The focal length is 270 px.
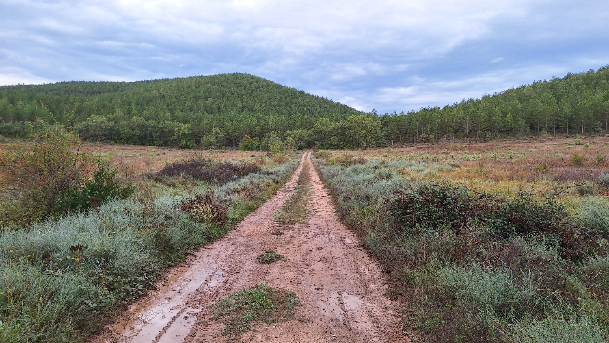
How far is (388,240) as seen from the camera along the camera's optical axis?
6414 millimetres

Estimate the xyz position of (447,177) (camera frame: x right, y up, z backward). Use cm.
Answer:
(774, -32, -1477)

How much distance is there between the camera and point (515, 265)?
3.85 meters

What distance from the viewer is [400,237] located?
6.17 meters

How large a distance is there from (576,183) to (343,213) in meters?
9.41

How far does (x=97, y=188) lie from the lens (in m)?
7.21

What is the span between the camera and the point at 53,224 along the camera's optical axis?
17.4ft

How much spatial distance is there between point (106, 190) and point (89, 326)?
5.18 m

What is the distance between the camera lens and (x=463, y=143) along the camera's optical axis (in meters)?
74.4

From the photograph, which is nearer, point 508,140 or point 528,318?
point 528,318

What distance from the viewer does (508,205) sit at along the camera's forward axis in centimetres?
564

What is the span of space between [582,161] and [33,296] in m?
27.0

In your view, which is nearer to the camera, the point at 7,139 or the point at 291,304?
the point at 291,304

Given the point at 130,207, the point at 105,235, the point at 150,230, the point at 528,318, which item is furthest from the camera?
the point at 130,207

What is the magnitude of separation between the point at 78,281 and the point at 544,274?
20.1 feet

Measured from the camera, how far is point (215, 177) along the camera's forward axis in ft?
51.9

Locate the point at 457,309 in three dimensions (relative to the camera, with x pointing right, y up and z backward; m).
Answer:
(1.92, -1.73, -3.41)

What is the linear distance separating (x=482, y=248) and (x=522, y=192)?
268 cm

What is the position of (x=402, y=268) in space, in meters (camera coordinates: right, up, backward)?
(1.79, -1.78, -5.00)

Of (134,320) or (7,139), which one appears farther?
(7,139)

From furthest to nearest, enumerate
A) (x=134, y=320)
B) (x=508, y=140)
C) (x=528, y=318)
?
(x=508, y=140), (x=134, y=320), (x=528, y=318)

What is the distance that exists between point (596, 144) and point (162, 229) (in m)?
60.8

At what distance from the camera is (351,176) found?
60.8 ft
